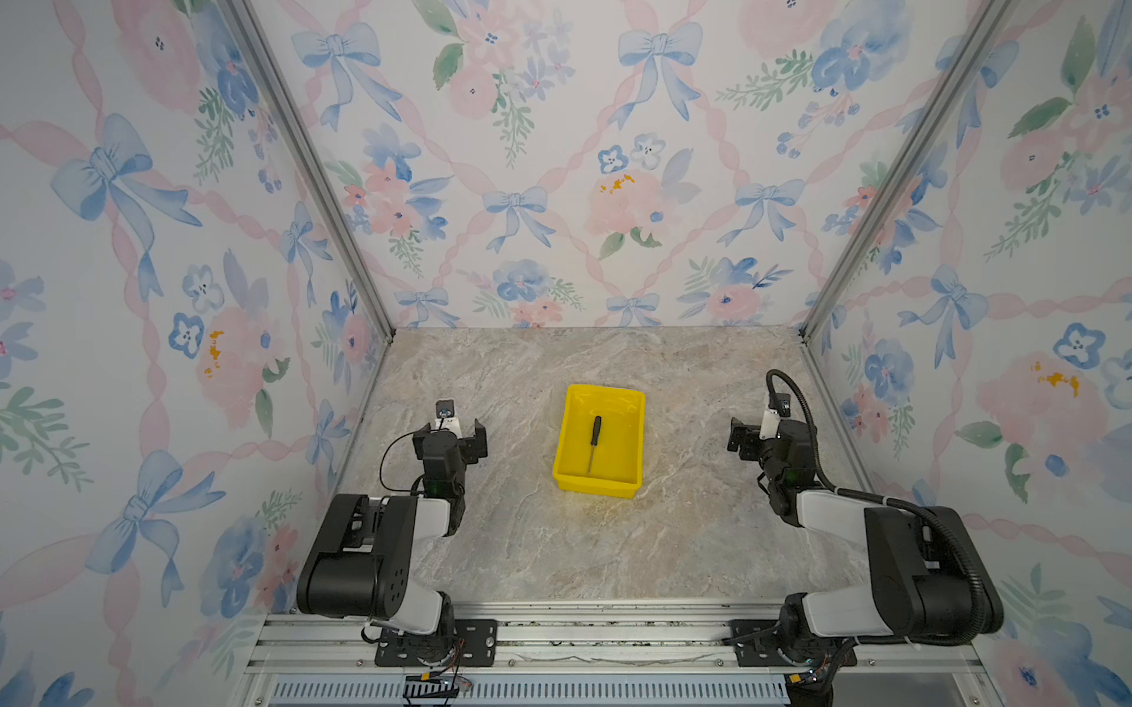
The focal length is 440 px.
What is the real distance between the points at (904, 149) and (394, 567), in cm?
113.1
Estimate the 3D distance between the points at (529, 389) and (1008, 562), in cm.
92.5
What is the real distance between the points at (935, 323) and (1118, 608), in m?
0.479
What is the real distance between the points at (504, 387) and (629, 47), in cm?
74.1
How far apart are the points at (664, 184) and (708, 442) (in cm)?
57.9
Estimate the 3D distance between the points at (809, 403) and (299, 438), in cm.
113.7
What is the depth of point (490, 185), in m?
0.944
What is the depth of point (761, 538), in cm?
87.2
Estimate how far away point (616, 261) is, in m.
1.090
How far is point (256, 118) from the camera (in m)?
0.756
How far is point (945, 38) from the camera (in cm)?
74.1
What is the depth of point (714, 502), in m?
0.921
